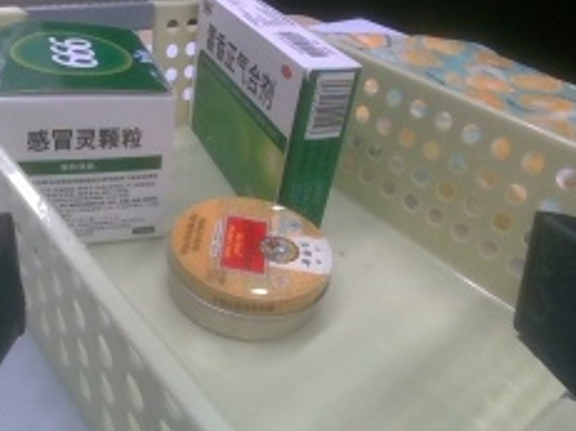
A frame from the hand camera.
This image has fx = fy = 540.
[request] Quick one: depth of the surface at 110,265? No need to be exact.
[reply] about 9 inches
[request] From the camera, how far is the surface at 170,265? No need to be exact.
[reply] about 9 inches
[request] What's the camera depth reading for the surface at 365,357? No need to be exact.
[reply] about 9 inches
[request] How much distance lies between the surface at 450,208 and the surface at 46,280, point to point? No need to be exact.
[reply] about 8 inches
